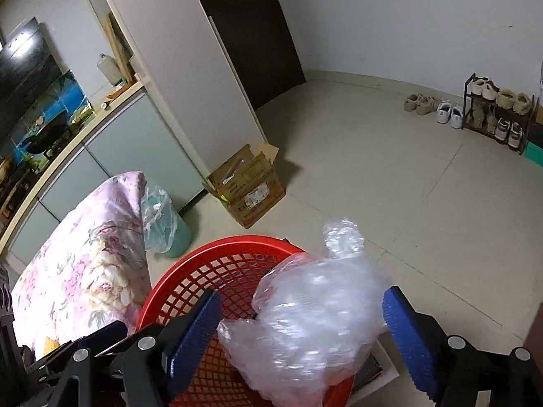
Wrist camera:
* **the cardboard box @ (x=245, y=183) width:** 29.2 cm
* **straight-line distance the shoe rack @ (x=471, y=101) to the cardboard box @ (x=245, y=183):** 131.8 cm
